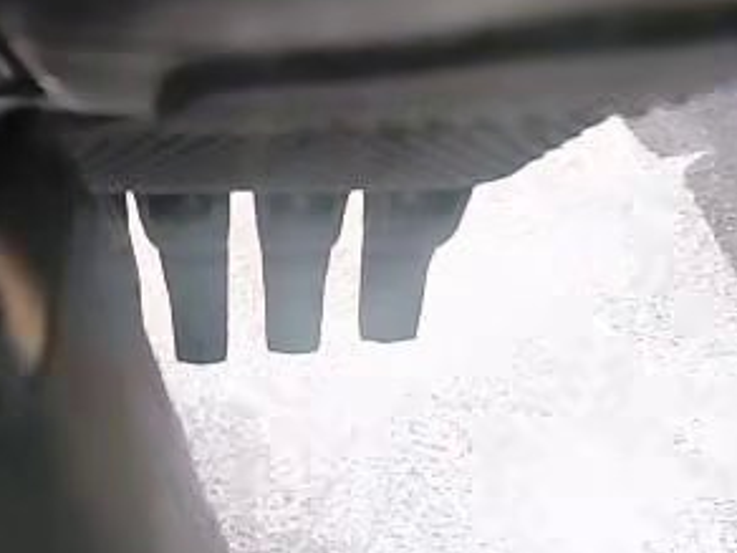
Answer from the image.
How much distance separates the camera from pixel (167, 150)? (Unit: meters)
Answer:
0.068 m
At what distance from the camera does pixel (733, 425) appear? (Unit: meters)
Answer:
0.675 m
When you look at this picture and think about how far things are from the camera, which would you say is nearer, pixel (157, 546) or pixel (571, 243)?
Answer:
pixel (157, 546)
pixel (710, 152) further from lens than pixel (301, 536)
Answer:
yes
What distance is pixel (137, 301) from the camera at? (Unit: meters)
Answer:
0.069 m
